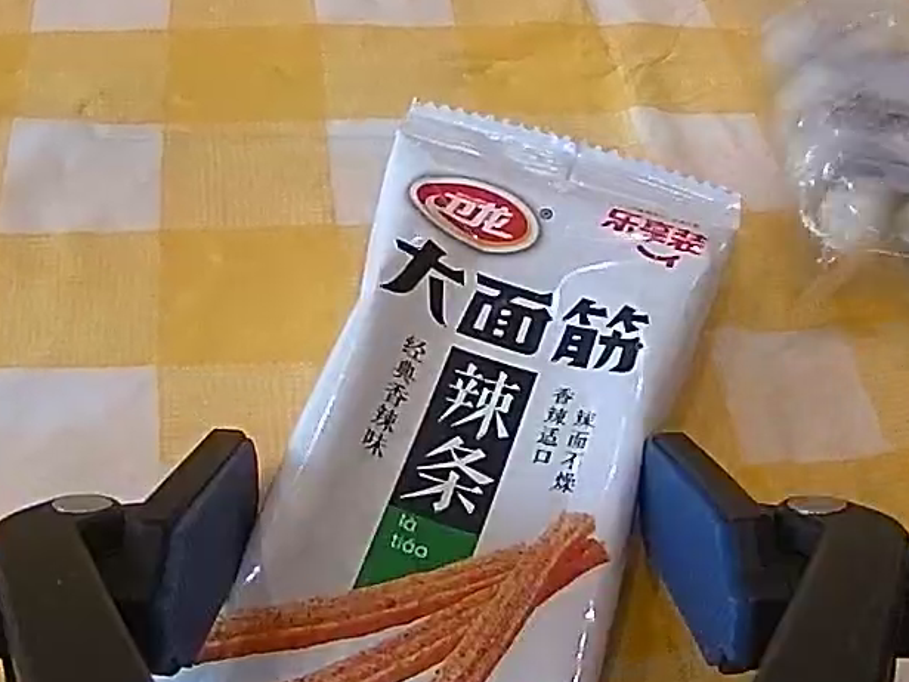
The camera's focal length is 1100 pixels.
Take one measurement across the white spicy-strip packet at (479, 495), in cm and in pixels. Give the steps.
Physical size ≈ 4.7 cm
Opposite edges: (290, 438), (625, 539)
Size in pixels = √((625 − 290)² + (539 − 438)²) = 350 px
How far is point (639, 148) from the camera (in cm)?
22.0
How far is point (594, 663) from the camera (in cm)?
12.9
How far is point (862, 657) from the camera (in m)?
0.073
